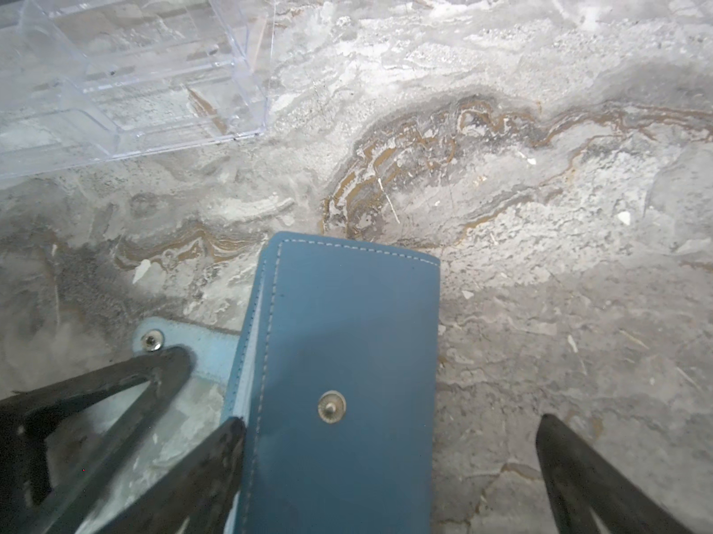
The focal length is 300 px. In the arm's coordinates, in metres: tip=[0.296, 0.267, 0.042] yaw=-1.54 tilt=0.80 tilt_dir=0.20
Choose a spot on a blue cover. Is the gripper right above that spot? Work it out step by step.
Blue cover: pixel (341, 323)
Going straight down, the gripper lands at: (399, 416)
Error right in the image ≈ -0.013 m
Error up in the image ≈ 0.030 m
Image right, in the arm's axes = (cos(yaw), sin(yaw)) = (cos(-1.54), sin(-1.54)) = (0.031, -1.000)
Image up, in the arm's axes = (-sin(yaw), cos(yaw)) = (1.000, 0.031)
Move = error right × image right + error up × image up = -0.013 × (0.031, -1.000) + 0.030 × (1.000, 0.031) = (0.030, 0.014) m
Target = tip + move = (0.296, 0.267) + (0.030, 0.014) = (0.326, 0.281) m
Length of the move = √(0.030² + 0.014²) = 0.033 m
Lined up (within 0.02 m)? 0.033 ≥ 0.02, so no
